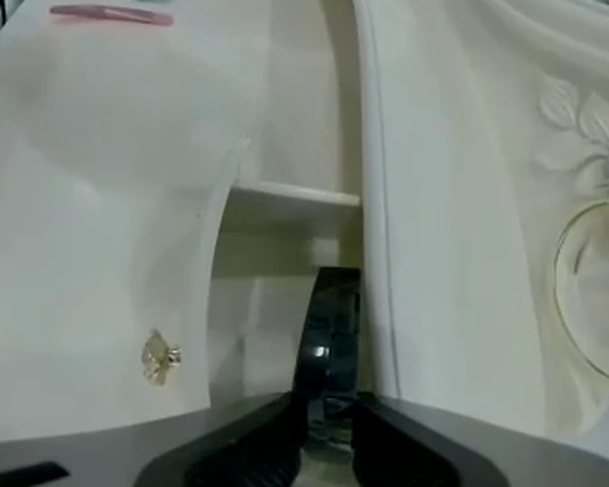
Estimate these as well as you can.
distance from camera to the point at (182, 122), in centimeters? around 19.3 centimeters
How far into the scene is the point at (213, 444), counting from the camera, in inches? around 2.4 inches
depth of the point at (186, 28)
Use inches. around 8.3 inches
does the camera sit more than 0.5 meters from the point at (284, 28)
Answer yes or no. no
